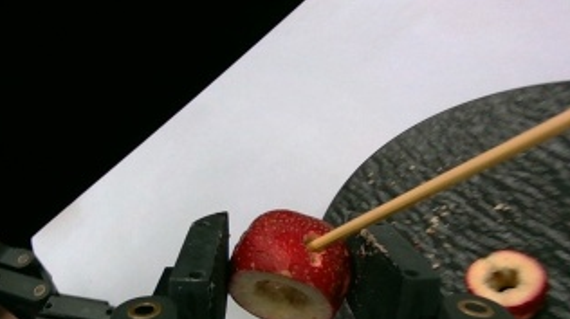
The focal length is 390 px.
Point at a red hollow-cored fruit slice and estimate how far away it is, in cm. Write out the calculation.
Position in the image: (289, 267)
Opposite edges: (236, 251), (347, 288)
Size in the image = √((347 - 236)² + (288 - 251)²) = 117 px
Actual size ≈ 2.6 cm
Depth = focal length · actual size / size in the image = 390 · 2.6 / 117 = 8.7 cm
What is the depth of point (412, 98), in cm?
29.0
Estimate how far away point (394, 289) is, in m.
0.071
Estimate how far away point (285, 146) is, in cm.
33.0
